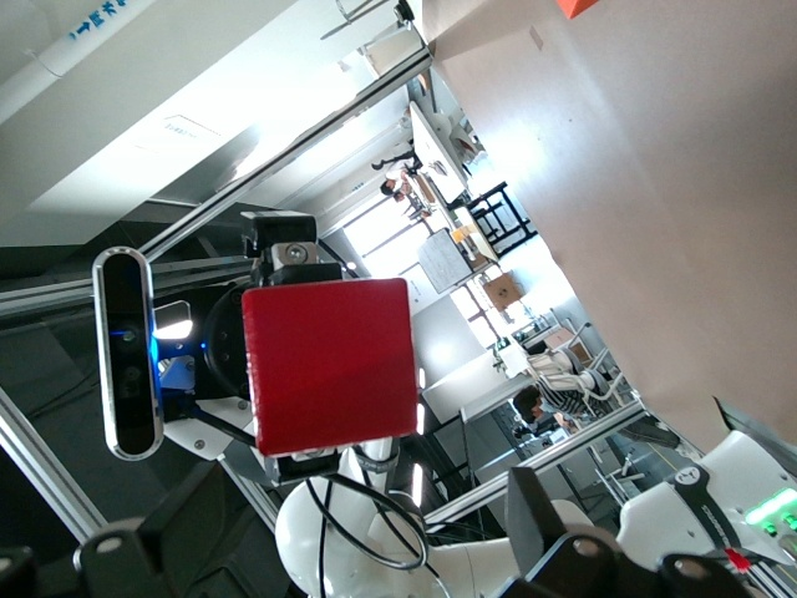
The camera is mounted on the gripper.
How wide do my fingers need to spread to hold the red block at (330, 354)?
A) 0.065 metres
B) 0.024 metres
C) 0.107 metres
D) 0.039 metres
A
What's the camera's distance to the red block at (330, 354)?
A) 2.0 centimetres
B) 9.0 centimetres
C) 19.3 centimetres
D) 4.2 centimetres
C
